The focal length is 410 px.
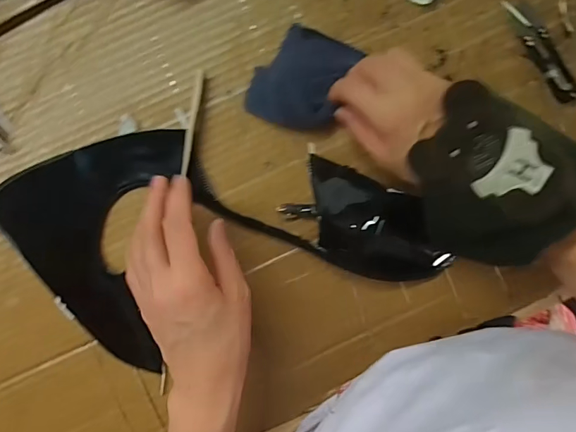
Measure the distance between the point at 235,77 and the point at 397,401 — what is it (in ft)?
0.92

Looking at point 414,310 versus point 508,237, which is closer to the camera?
point 508,237

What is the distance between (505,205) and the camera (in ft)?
0.93

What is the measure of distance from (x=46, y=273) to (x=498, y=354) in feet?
1.18

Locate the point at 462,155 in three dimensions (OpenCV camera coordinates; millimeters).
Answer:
(121, -42, 285)

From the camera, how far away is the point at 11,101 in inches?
13.62

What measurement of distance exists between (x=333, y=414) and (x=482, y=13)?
0.35 metres

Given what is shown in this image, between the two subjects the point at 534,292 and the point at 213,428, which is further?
the point at 534,292

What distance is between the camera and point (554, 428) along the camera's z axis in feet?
0.61

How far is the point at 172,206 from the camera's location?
11.13 inches

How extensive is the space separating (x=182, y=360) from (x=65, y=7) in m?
0.32

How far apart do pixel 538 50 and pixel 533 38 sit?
0.037 feet

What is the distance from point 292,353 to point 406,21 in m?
0.31

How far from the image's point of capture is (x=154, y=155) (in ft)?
1.14

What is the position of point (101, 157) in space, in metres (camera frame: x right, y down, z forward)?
(-0.161, -0.050, 0.348)

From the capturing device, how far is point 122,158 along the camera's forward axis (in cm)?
34.4

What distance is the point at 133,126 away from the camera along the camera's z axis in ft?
1.15

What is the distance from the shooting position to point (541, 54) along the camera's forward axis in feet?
1.17

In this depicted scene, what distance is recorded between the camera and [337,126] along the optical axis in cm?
35.6

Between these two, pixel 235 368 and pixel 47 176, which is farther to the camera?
pixel 47 176

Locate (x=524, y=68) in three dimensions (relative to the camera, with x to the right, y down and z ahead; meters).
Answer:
(0.208, -0.130, 0.362)
